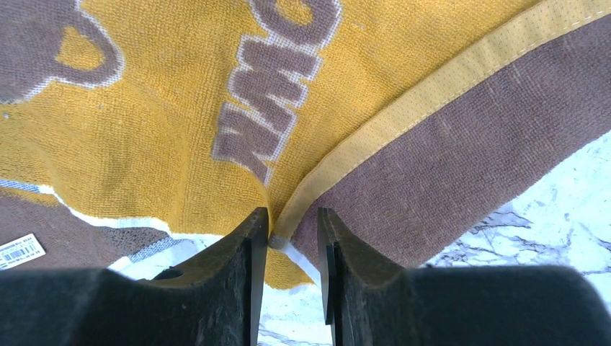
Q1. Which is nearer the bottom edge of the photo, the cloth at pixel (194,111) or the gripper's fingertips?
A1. The gripper's fingertips

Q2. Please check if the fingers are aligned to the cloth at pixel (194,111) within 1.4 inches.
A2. No

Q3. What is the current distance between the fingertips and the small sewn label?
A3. 7.2 inches

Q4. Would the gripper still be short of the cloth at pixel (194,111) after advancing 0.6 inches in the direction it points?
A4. Yes

